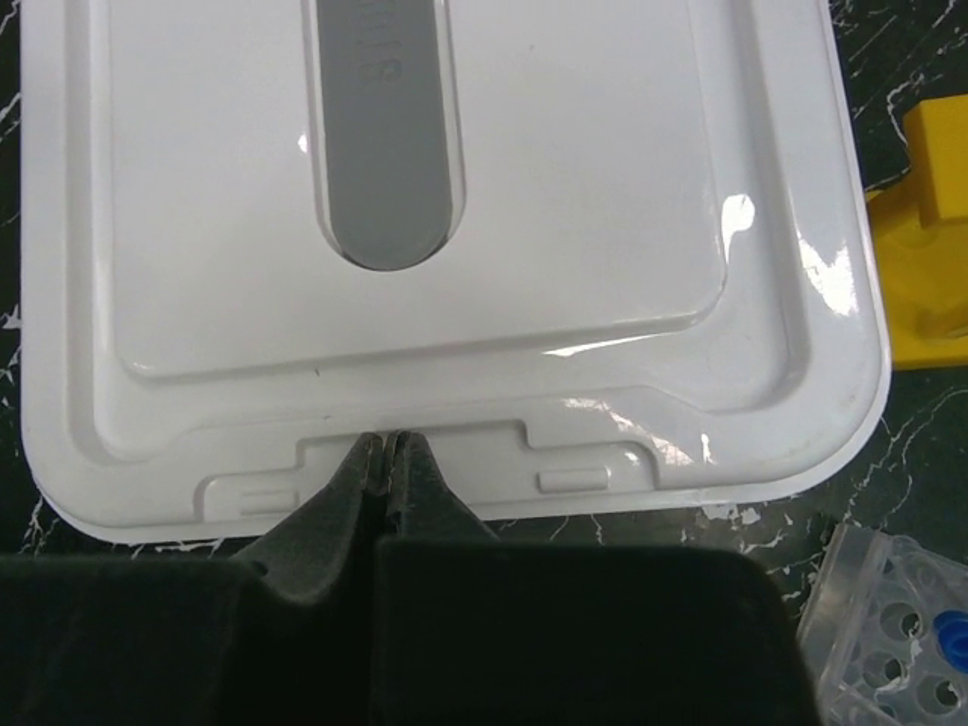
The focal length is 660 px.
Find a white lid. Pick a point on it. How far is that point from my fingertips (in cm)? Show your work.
Where the fingertips would meet: at (387, 445), depth ≈ 14.9 cm
White lid: at (625, 348), depth ≈ 14.9 cm
Ahead = object depth - fingertip depth = 14.9 - 14.9 = 0.0 cm
Right of the fingertips ≈ 5.4 cm
Down from the fingertips ≈ -2.2 cm
Straight-line distance = √(ahead² + right² + down²) = √(0.0² + 5.4² + (-2.2)²) = 5.8 cm
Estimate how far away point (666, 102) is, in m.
0.152
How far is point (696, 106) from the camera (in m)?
0.151
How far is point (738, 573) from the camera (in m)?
0.034
